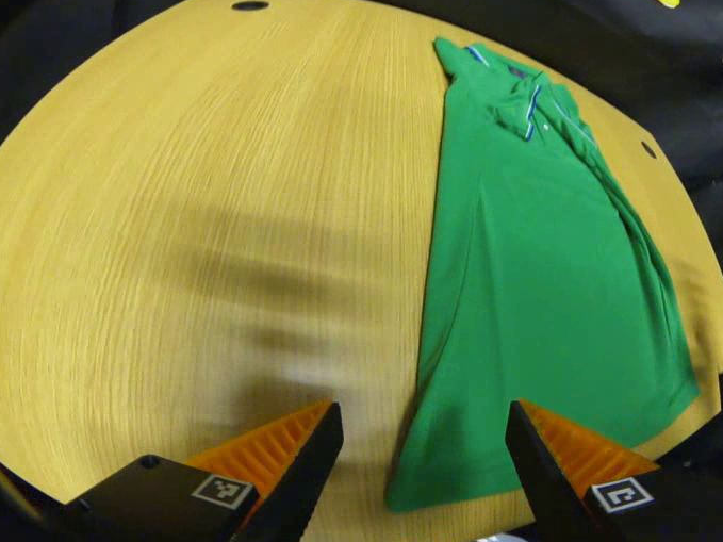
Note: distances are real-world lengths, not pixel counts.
distance between pixel (454, 286) and pixel (490, 280) ... 28mm
more distant: pixel (231, 267) or pixel (467, 122) ... pixel (467, 122)
sensor-to-pixel (580, 351) distance ... 198mm
pixel (656, 364) depth value ... 213mm
